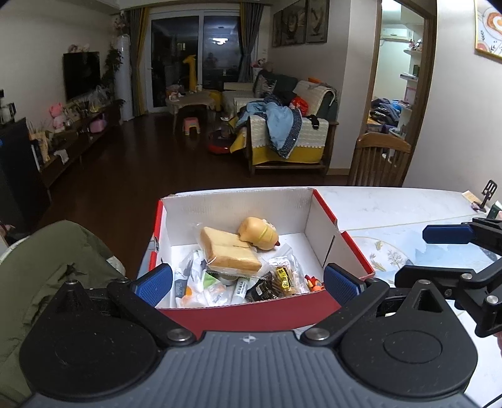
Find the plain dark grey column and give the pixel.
no plain dark grey column in view

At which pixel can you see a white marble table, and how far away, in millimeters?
(x=408, y=207), 595 millimeters

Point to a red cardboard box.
(x=251, y=311)

